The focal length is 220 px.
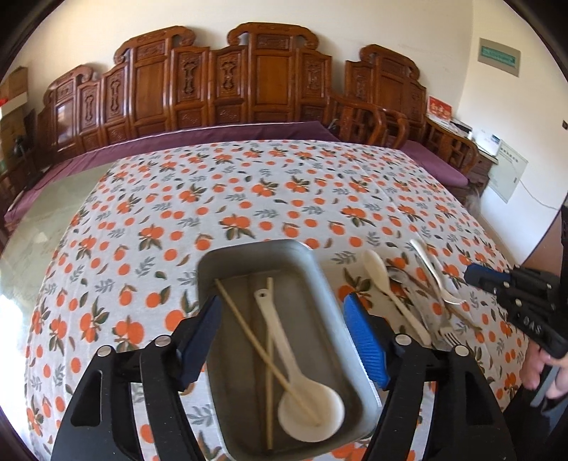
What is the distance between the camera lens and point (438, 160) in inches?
39.90

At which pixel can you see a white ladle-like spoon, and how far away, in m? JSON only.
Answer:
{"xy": [324, 402], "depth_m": 0.152}

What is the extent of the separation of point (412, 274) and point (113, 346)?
41.3 centimetres

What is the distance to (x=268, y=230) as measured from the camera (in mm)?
326

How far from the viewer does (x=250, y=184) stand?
16.21 inches

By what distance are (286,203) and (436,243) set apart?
0.30 m

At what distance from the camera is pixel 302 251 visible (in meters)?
0.24

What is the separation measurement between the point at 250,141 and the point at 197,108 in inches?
27.73

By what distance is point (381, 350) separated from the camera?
71 mm

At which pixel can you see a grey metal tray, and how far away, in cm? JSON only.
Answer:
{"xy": [321, 280], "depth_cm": 21.3}

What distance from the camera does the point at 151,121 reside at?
36.86 inches

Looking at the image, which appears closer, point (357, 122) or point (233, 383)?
point (233, 383)

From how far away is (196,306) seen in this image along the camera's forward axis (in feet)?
0.75

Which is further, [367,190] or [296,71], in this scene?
[296,71]

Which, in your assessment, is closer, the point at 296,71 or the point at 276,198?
the point at 276,198

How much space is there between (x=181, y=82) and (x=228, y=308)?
124.9 cm

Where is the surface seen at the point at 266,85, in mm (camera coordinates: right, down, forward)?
(-96, -864, 988)

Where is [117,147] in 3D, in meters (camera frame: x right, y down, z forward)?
(-0.913, -0.516, 0.856)

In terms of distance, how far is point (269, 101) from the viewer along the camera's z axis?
3.415 ft

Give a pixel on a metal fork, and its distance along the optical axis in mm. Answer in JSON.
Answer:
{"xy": [447, 337], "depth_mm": 213}
